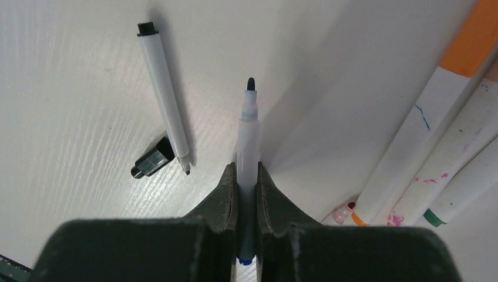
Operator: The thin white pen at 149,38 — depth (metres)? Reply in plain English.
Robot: The range from the camera to the thin white pen at 149,38 is 0.113 meters.
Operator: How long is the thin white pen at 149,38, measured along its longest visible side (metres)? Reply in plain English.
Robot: The maximum extent of the thin white pen at 149,38 is roughly 0.086 meters.
